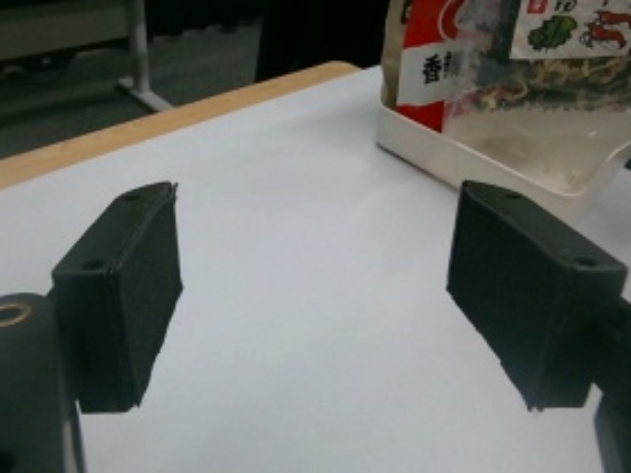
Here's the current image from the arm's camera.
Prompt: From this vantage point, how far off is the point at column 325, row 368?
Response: 0.32 metres.

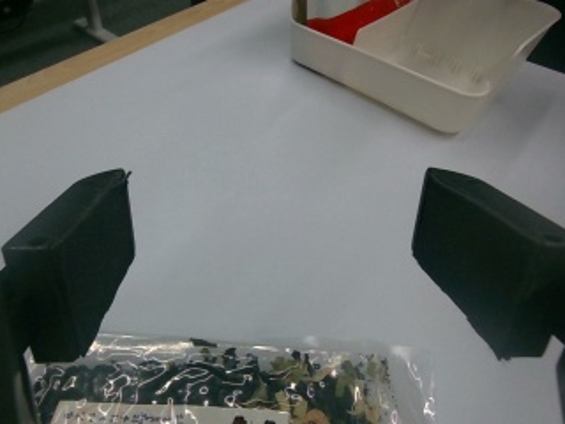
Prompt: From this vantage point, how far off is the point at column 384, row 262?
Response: 0.29 metres.

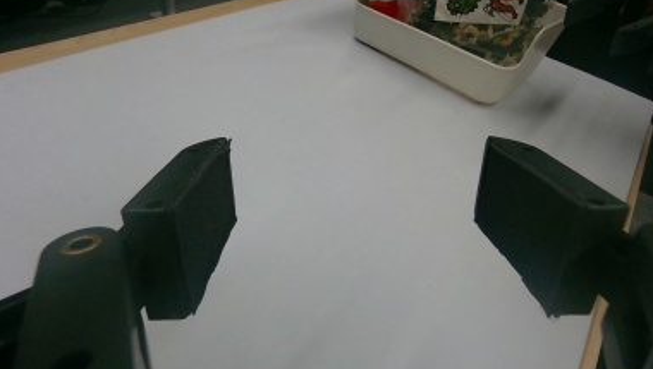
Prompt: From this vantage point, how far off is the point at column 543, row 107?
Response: 0.44 metres.

